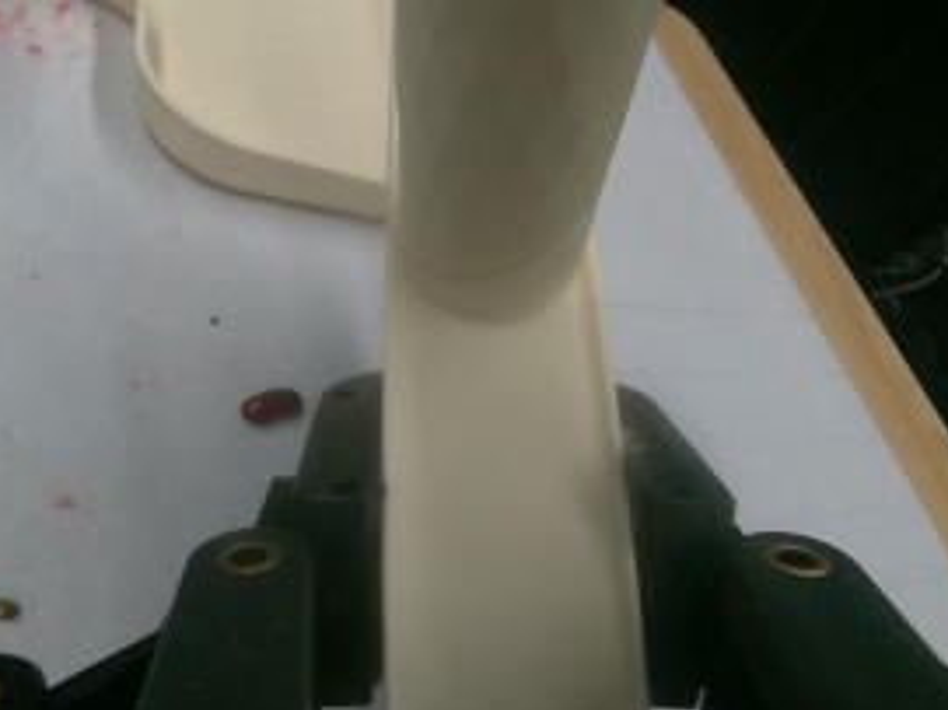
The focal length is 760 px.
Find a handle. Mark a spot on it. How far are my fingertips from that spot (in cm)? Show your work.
Where the fingertips would meet: pixel (478, 463), depth ≈ 11.2 cm
Handle: pixel (501, 435), depth ≈ 8.8 cm
Ahead = object depth - fingertip depth = 8.8 - 11.2 = -2.4 cm
Right of the fingertips ≈ 0.1 cm
Down from the fingertips ≈ -0.5 cm
Total distance = sqrt(ahead^2 + right^2 + down^2) = sqrt((-2.4)^2 + 0.1^2 + (-0.5)^2) = 2.5 cm
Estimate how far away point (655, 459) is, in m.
0.086
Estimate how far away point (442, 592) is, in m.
0.079
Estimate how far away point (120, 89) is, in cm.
22.8
